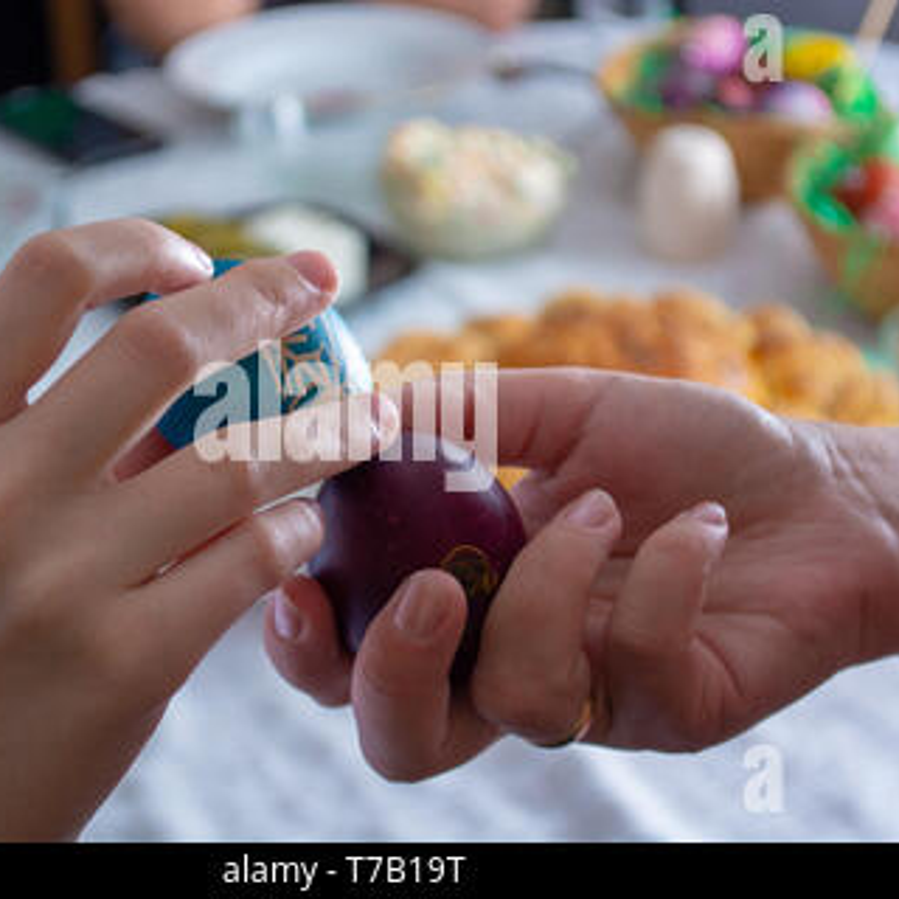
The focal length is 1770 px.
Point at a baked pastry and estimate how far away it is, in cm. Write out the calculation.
Pixel: (681, 352)
Edge pixels: (400, 335), (894, 380)
Size in the image = √((894 − 400)² + (380 − 335)²) = 496 px
Physical size ≈ 28.3 cm
Depth = focal length × physical size ÷ size in the image = 1770 × 28.3 ÷ 496 = 101.0 cm
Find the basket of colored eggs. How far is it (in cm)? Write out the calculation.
Pixel: (734, 99)
Edge pixels: (599, 77), (877, 110)
Size in the image = √((877 − 599)² + (110 − 77)²) = 280 px
Physical size ≈ 20.7 cm
Depth = focal length × physical size ÷ size in the image = 1770 × 20.7 ÷ 280 = 130.9 cm
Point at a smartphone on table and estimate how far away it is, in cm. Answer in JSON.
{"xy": [68, 127], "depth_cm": 139.4}
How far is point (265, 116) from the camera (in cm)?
140.5
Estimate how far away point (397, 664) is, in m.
0.75
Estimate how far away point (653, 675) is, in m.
0.77
